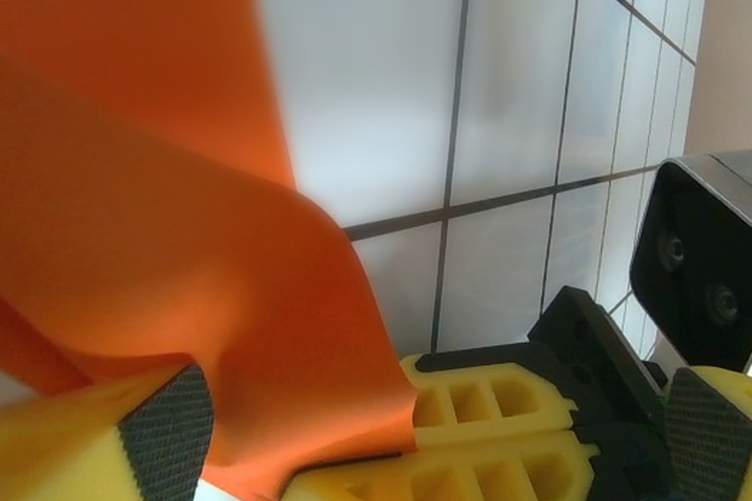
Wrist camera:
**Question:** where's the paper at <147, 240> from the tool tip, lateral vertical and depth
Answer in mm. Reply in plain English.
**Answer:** 42mm to the left, 29mm up and 0mm back, relative to the hand.

